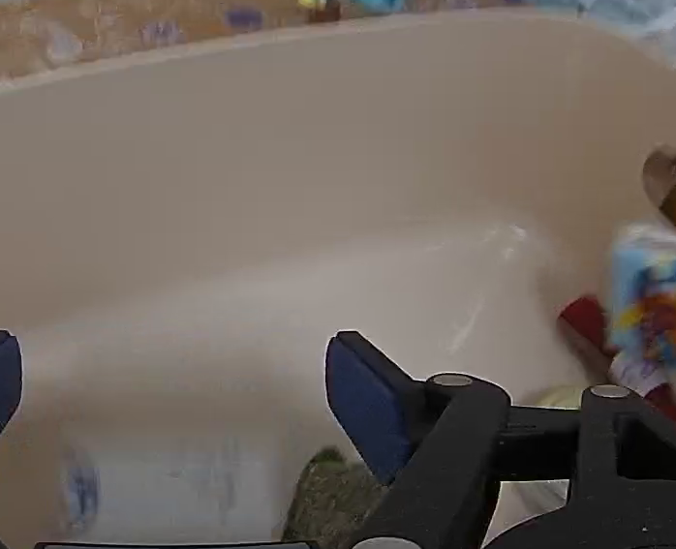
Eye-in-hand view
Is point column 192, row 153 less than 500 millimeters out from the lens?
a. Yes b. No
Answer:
a
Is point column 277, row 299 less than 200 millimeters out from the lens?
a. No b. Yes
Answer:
a
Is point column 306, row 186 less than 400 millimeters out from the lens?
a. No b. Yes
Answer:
b
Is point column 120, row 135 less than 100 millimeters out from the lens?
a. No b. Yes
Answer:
a
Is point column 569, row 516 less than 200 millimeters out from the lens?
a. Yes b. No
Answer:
a
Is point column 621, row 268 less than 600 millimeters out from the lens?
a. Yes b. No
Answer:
a
